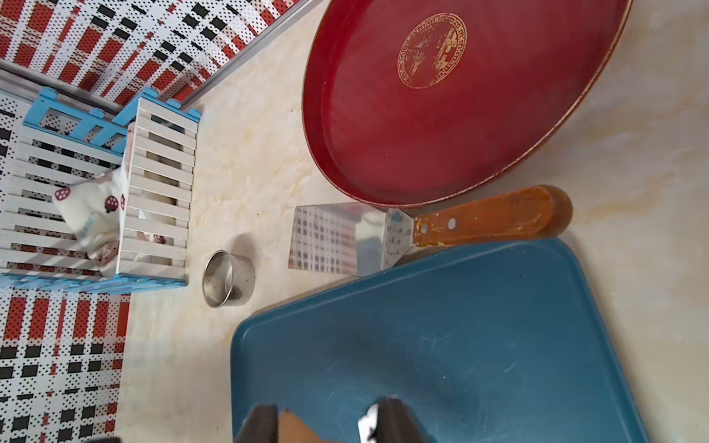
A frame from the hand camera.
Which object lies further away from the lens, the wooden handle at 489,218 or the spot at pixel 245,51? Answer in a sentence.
Out of the wooden handle at 489,218 and the spot at pixel 245,51, the one further from the camera is the spot at pixel 245,51.

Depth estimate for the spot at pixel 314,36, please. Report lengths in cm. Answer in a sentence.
Looking through the camera, the spot at pixel 314,36 is about 46.8 centimeters away.

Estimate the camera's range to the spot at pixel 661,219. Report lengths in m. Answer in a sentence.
Seen from the camera, the spot at pixel 661,219 lies at a depth of 0.229 meters.

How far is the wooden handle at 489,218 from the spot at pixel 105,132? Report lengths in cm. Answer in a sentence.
A straight line from the wooden handle at 489,218 to the spot at pixel 105,132 would be 73.7 centimeters long.

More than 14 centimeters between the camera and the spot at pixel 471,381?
Yes

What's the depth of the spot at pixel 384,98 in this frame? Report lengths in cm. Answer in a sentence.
From the viewpoint of this photo, the spot at pixel 384,98 is 37.1 centimeters away.

